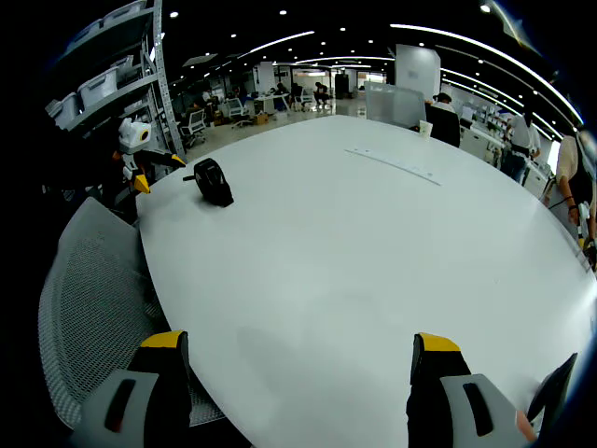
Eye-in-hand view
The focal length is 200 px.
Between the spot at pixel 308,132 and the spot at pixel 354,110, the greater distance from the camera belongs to the spot at pixel 354,110.
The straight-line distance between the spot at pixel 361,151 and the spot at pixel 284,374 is 22 inches.
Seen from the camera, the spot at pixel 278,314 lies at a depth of 8 inches.
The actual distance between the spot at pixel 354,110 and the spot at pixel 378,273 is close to 202 inches.
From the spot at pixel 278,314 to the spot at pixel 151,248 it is 11 inches.
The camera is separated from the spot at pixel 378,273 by 9 inches.
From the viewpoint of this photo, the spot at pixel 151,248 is 12 inches away.
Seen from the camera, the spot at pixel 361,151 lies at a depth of 20 inches.
